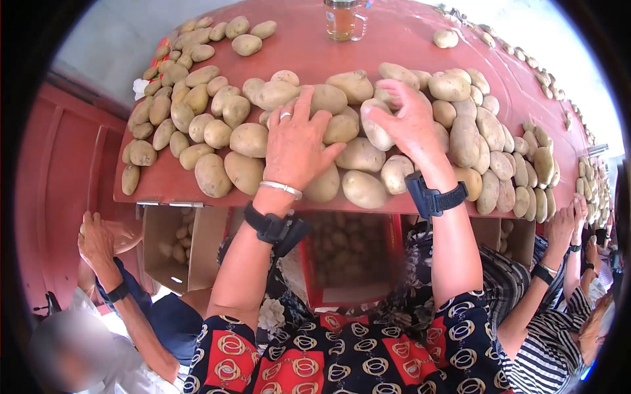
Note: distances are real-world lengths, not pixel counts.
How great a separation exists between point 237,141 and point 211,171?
75 mm

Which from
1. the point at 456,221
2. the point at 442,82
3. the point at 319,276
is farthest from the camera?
the point at 319,276

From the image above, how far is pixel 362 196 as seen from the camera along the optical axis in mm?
305

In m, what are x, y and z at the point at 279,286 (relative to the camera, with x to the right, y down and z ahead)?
(-0.077, 0.138, 0.344)

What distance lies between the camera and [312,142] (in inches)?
9.15

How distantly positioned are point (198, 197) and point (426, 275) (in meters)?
0.448

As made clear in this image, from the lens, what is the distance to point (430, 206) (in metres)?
0.234

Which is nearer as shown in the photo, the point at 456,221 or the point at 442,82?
the point at 456,221

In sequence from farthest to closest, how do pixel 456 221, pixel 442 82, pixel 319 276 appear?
1. pixel 319 276
2. pixel 442 82
3. pixel 456 221

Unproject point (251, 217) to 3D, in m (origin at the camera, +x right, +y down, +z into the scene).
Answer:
(-0.088, 0.008, 0.243)

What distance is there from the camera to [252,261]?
24.1 centimetres

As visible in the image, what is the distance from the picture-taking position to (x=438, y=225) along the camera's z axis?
0.238 metres

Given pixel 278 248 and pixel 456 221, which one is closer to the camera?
pixel 456 221

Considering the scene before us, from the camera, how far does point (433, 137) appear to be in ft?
0.665

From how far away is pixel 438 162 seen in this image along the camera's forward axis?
0.668 ft

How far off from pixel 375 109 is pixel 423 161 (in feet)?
0.300

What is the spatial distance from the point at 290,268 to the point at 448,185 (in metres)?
0.667

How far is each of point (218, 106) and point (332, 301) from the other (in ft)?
1.809

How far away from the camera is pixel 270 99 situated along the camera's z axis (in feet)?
0.927

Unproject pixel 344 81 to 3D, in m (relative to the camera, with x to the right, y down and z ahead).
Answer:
(0.038, -0.216, 0.288)

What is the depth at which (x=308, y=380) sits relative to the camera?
18.4 cm

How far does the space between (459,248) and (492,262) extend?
32.1 centimetres
